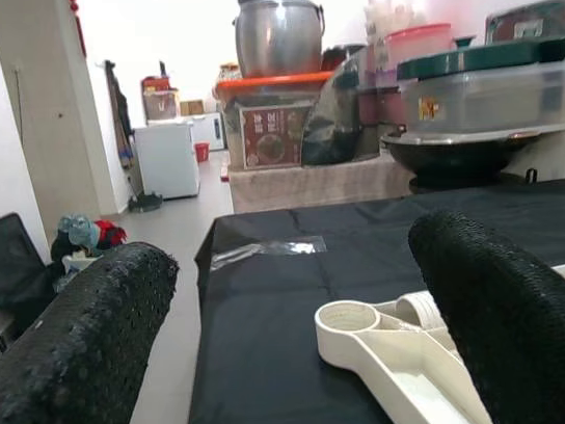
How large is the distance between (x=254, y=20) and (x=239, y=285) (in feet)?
3.049

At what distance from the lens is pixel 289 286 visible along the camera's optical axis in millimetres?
526

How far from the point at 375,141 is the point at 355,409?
3.645ft

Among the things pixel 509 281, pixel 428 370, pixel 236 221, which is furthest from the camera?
pixel 236 221

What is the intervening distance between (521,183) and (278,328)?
0.787m

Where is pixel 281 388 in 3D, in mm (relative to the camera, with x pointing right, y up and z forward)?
(-1, -148, 353)

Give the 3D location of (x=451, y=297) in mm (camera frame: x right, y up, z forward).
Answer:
(34, -18, 87)

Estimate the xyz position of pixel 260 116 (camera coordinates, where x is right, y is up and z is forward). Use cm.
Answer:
(-6.8, 27.6, 123.0)

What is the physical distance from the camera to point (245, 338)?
0.427 metres

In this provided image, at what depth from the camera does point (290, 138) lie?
4.111 feet

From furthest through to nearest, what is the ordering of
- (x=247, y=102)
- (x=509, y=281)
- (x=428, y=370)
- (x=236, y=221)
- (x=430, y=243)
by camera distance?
(x=247, y=102)
(x=236, y=221)
(x=428, y=370)
(x=430, y=243)
(x=509, y=281)

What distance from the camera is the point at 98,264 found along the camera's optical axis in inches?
3.15

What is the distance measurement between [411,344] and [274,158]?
37.74 inches

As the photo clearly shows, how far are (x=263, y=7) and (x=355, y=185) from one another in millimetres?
569

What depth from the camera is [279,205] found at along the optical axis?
1262mm

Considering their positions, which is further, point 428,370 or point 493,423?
point 428,370

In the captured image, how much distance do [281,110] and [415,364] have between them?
0.981 metres

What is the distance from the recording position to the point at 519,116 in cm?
94.5

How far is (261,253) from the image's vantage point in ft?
2.099

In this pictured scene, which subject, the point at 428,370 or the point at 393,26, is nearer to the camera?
the point at 428,370

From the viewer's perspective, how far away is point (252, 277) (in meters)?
0.559

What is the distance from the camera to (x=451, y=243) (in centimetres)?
8.7

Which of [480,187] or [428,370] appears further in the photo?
[480,187]
